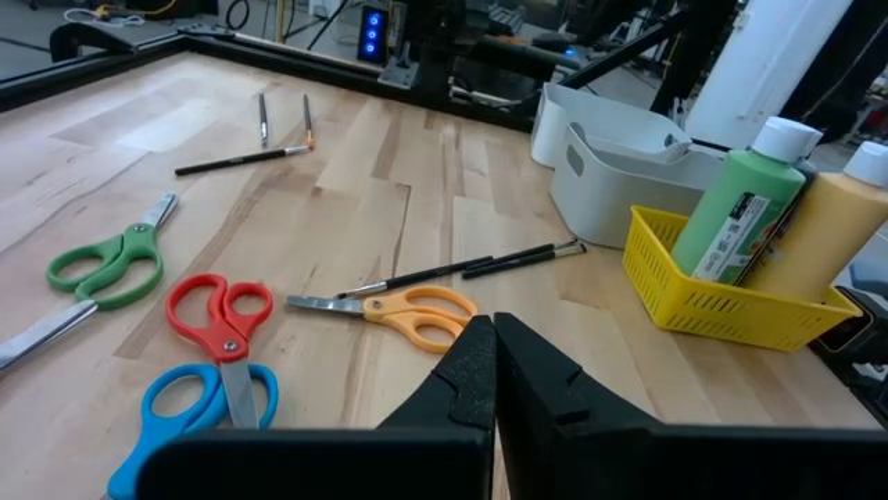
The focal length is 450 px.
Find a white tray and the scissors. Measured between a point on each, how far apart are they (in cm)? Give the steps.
White tray: at (627, 131), depth: about 66.8 cm
Scissors: at (390, 310), depth: about 28.7 cm
Offset across the image: about 37.6 cm
Depth offset = 66.8 - 28.7 = 38.1 cm
Distance = sqrt(offset across the image^2 + depth offset^2) = sqrt(37.6^2 + 38.1^2) = 53.5 cm
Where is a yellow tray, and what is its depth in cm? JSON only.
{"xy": [695, 306], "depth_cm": 32.9}
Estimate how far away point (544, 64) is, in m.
1.058
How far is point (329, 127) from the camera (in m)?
0.544
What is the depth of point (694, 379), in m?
0.312
